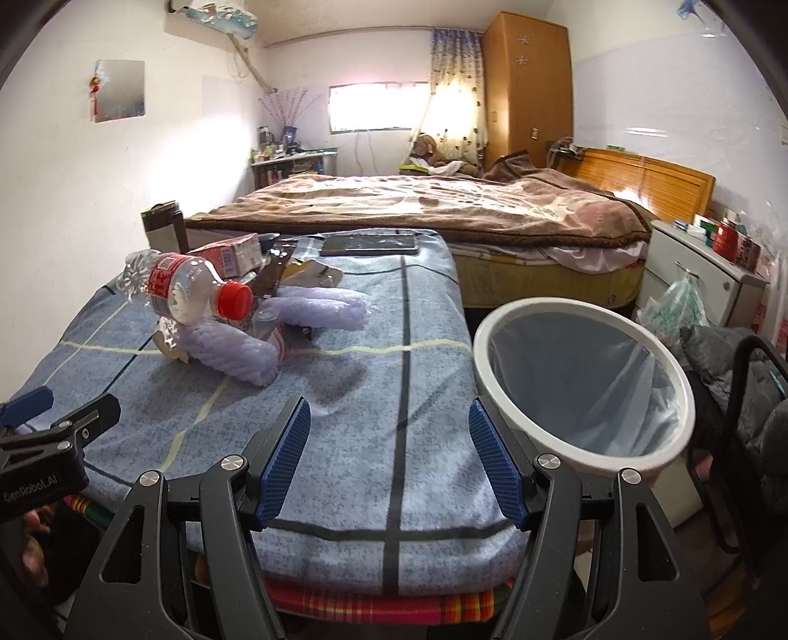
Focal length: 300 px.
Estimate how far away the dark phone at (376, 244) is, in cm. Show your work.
Actual size ≈ 15.7 cm
Edges: (322, 246), (416, 244)
Size in pixels = √((416 − 322)² + (246 − 244)²) = 94 px
Depth = focal length × actual size ÷ size in pixels = 300 × 15.7 ÷ 94 = 50.1 cm
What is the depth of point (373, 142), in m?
2.54
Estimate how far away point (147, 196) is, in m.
1.20
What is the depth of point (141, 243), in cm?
123.2
